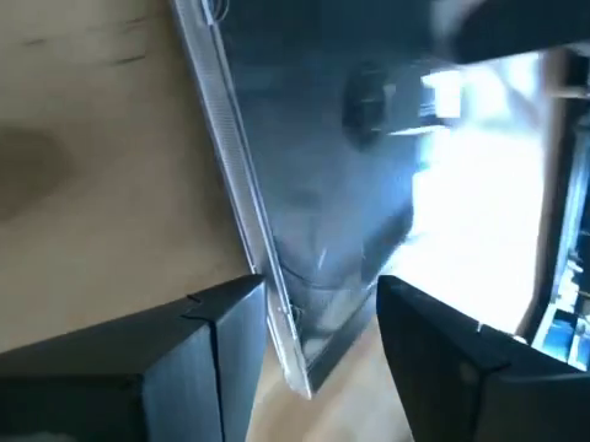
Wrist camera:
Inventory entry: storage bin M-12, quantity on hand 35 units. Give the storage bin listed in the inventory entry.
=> The storage bin listed is M-12.
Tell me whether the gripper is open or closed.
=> It is open.
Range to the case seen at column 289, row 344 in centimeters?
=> 13.0 centimeters
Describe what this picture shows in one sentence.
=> A blurry close-up shows two dark gripper fingers around the lower end of a flat, shiny, dark object with a clear ridged edge, against a tan surface with a bright glare to the right.
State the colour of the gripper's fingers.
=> The gripper's fingers are black.
